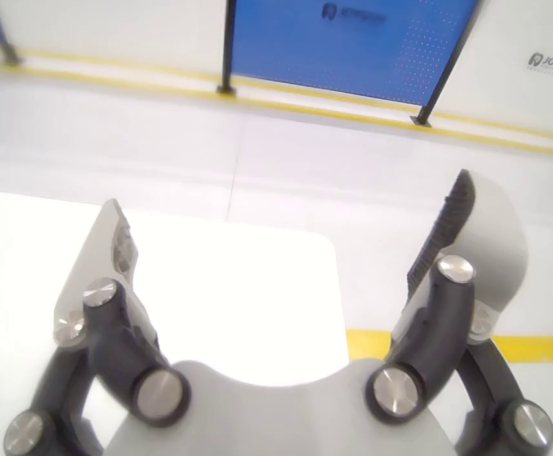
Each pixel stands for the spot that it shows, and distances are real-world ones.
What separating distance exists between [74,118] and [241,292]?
164.4 cm

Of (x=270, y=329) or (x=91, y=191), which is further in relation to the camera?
(x=91, y=191)

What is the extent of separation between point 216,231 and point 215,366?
0.186 meters

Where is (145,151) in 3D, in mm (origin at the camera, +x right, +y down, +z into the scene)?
(-642, -377, 1491)

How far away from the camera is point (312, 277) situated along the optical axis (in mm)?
451

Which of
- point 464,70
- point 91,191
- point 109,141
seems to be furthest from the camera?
point 464,70

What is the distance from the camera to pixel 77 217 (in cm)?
45.6

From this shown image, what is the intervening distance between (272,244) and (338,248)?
86.3 centimetres

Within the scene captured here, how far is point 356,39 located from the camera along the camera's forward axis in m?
1.739

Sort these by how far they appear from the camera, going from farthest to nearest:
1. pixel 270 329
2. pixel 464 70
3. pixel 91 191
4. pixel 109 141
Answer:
pixel 464 70, pixel 109 141, pixel 91 191, pixel 270 329

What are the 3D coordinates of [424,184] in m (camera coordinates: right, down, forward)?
(0.806, -0.241, 1.646)

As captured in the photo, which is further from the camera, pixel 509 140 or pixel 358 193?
pixel 509 140

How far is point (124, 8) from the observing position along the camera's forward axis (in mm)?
1623

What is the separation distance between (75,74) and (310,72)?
4.799ft

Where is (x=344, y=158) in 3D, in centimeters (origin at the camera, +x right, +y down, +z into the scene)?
(37.1, -39.0, 167.5)

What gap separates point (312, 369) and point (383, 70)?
2.029m

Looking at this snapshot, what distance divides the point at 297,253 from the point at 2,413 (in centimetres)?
36.0

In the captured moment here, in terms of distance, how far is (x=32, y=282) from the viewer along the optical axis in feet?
1.270

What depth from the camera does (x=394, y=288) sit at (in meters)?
1.223

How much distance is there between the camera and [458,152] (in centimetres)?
188.0

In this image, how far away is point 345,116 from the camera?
1.945 m

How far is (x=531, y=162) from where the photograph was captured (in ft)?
6.373

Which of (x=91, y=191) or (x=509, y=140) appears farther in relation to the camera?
(x=509, y=140)
